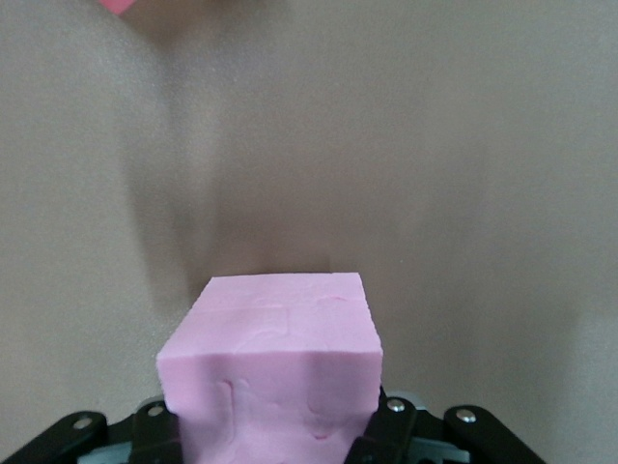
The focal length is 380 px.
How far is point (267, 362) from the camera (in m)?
0.10
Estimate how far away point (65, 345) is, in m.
0.15
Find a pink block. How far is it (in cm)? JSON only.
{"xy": [268, 367], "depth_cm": 10.0}
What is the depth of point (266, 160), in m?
0.15
